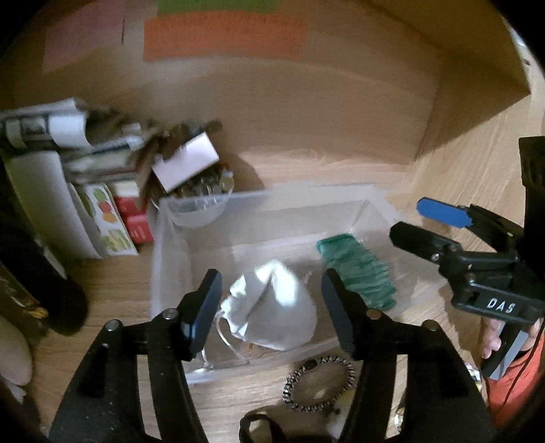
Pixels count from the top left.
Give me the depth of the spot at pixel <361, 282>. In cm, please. 18.9 cm
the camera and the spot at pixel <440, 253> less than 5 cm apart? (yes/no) no
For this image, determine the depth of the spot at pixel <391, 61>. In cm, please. 22.9 cm
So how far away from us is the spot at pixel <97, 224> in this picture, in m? 0.173 m
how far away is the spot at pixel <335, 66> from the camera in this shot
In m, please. 0.231 m
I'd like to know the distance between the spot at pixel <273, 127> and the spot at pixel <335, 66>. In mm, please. 135 mm
